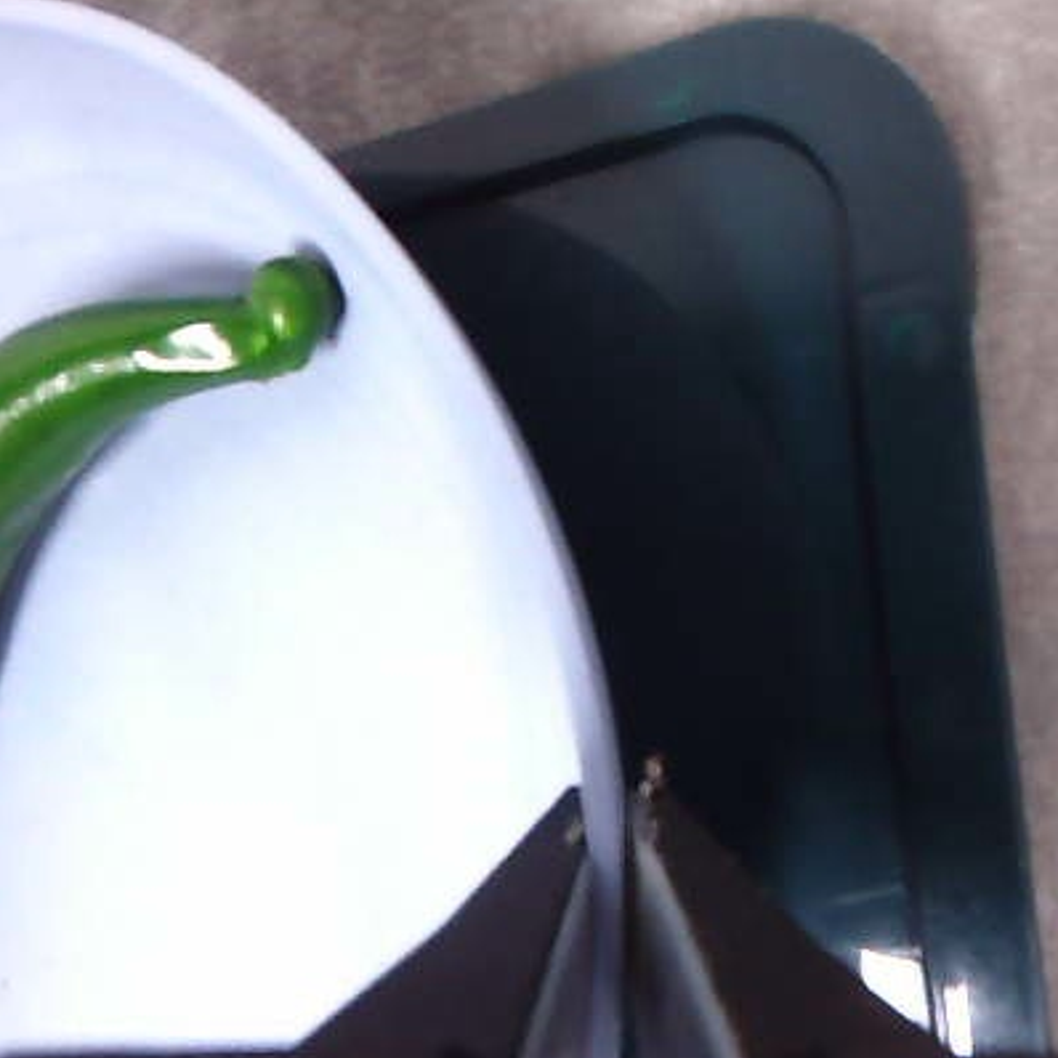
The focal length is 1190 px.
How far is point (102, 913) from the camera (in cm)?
18.8
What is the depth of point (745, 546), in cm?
14.9
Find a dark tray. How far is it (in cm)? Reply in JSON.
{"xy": [695, 251], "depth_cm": 14.9}
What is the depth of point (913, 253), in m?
0.135
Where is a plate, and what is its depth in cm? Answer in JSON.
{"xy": [301, 684], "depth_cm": 16.4}
